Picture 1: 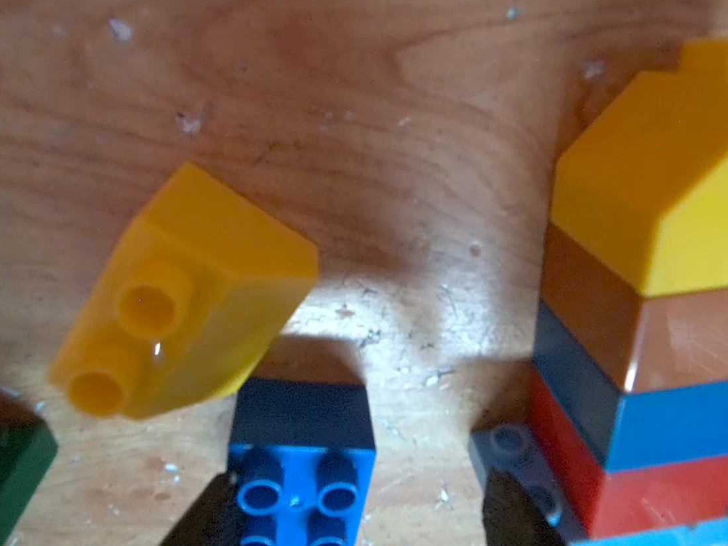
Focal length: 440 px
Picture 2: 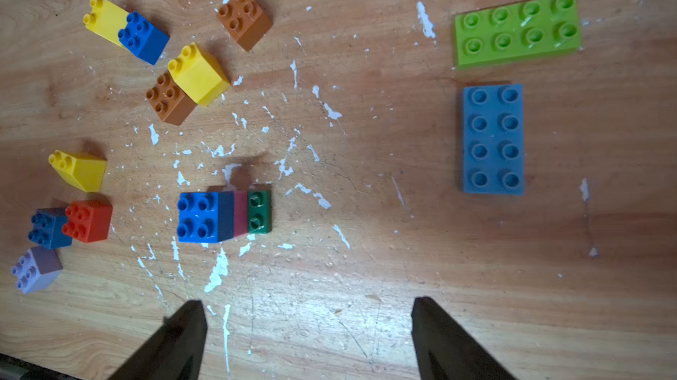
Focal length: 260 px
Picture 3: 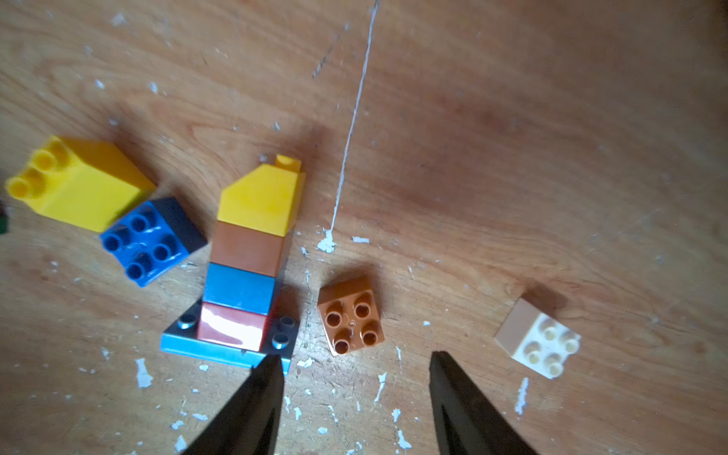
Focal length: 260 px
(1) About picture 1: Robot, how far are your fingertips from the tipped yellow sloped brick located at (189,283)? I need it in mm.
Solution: about 60 mm
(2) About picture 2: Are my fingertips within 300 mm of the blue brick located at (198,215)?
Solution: yes
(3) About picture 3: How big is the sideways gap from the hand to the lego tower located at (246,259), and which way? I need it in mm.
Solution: 54 mm to the left
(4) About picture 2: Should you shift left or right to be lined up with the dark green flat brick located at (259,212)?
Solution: left
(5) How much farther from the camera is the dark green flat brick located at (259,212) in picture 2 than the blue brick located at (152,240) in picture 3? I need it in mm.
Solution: 74 mm
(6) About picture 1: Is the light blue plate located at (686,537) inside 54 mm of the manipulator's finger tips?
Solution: no
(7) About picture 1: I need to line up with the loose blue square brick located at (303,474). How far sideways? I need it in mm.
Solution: 11 mm to the left
